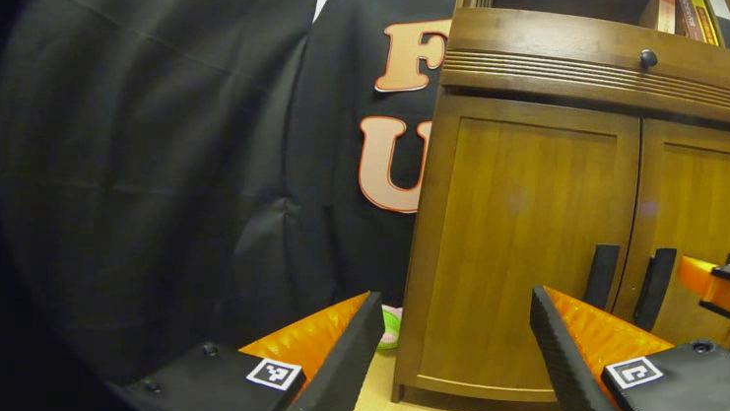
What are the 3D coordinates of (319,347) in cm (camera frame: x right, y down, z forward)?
(-2.1, 6.2, 11.1)

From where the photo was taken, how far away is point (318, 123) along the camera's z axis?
1074 millimetres

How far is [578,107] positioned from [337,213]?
90.1 cm

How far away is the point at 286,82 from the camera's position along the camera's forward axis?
3.317ft

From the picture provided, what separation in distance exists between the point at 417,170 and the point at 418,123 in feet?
0.529

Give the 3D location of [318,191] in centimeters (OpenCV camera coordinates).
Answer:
(-16.5, -5.1, 111.2)

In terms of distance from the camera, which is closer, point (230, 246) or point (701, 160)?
point (701, 160)

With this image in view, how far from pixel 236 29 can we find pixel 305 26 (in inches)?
15.54

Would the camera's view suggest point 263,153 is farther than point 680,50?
Yes

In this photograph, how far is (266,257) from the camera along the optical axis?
39.08 inches

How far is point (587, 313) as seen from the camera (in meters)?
0.106

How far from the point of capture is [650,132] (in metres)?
0.277

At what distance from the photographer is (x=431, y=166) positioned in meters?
0.407

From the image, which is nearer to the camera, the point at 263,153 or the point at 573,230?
the point at 573,230

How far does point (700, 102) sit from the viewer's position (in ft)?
0.726

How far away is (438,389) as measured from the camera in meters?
0.427

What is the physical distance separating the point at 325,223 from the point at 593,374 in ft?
3.567

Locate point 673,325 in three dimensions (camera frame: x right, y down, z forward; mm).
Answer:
(419, 244, 268)

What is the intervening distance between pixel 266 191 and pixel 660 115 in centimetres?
102.1

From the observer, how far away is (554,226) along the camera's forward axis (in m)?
0.349

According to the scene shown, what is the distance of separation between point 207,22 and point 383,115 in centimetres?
65.5
